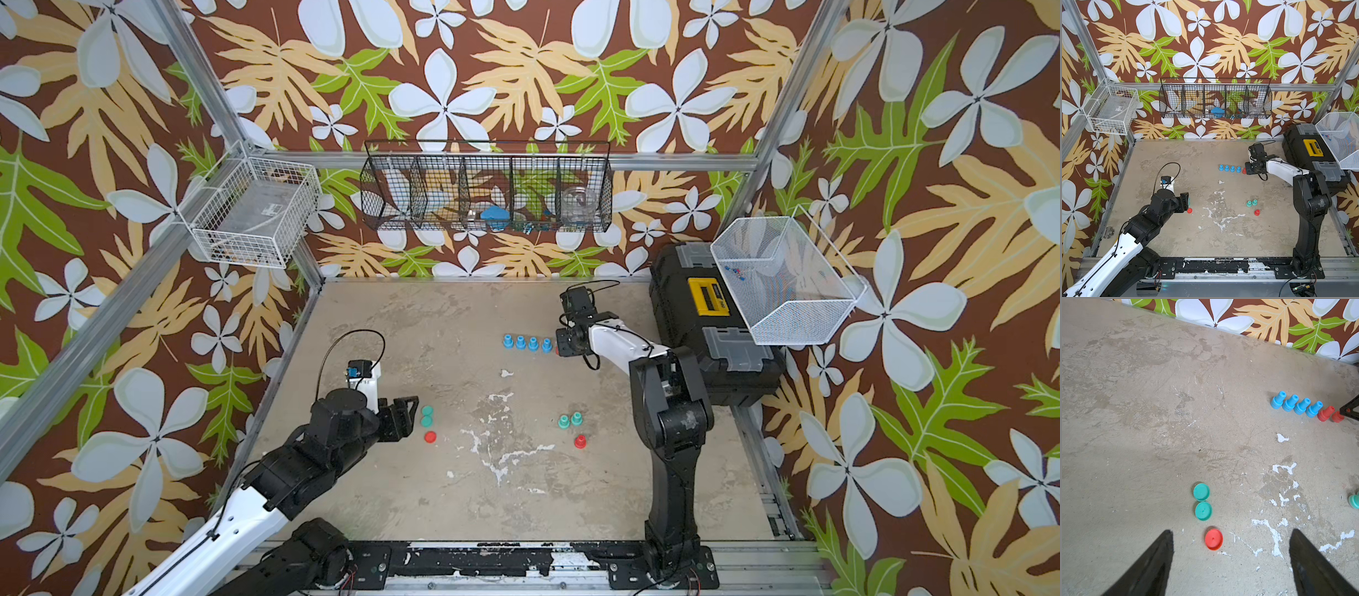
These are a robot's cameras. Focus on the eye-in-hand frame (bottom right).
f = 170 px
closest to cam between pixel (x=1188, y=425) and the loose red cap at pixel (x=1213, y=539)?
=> It's the loose red cap at pixel (x=1213, y=539).
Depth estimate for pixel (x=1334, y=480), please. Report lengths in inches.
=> Depth: 13.1in.
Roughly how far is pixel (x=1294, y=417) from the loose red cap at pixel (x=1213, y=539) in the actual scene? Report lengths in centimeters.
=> Roughly 31.5cm in a straight line.
